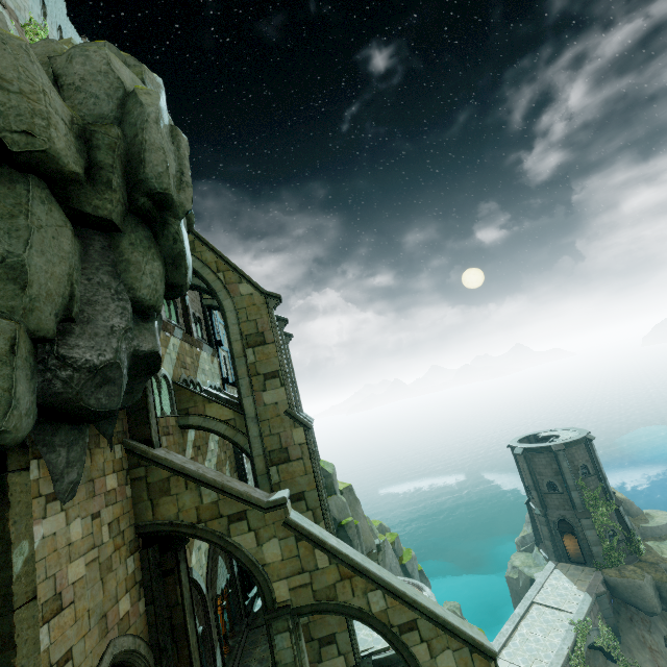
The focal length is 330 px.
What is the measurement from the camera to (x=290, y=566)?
32.7ft

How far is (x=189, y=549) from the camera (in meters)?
13.0

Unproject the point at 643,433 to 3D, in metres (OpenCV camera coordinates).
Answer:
(73.97, 23.74, 79.56)

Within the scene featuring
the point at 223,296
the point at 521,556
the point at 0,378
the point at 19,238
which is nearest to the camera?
the point at 0,378

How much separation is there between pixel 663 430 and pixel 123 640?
10734 cm

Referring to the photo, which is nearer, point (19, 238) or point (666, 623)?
point (19, 238)

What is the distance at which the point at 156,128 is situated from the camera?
9.30 m

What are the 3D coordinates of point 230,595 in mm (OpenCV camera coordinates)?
(-5117, 13066, 16625)

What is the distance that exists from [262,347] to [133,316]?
676 centimetres

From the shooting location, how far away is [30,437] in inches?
281

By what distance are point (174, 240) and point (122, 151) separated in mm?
2463

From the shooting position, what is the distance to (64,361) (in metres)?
7.30

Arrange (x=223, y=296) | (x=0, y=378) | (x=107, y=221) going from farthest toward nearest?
1. (x=223, y=296)
2. (x=107, y=221)
3. (x=0, y=378)

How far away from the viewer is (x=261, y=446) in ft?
47.9

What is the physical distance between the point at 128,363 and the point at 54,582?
188 inches

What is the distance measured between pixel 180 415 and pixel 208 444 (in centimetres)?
401

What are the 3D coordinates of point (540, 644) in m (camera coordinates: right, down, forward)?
(13.45, 20.23, 21.69)

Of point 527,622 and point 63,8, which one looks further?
point 527,622

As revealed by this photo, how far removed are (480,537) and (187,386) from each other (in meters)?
67.3

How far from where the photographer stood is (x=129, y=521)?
978cm

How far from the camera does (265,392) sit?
1516cm

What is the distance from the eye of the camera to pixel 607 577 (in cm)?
2577

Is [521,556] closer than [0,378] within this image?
No
